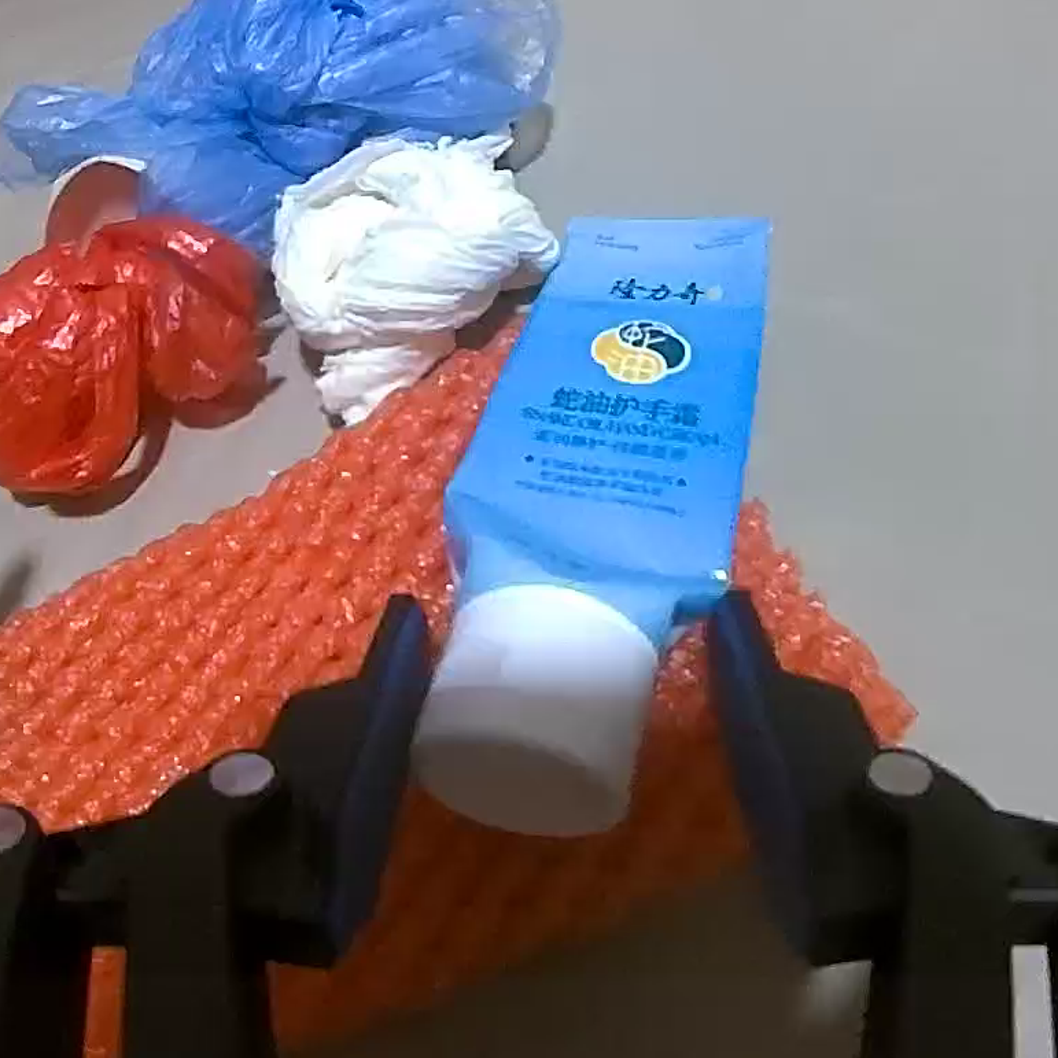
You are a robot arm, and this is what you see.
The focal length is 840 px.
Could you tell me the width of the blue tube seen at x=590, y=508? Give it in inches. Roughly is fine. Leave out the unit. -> 2
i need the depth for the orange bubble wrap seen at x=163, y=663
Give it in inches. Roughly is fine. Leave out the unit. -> 5
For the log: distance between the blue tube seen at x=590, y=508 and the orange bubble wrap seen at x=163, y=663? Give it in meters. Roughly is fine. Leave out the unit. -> 0.08
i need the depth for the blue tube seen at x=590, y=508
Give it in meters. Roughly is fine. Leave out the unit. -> 0.13
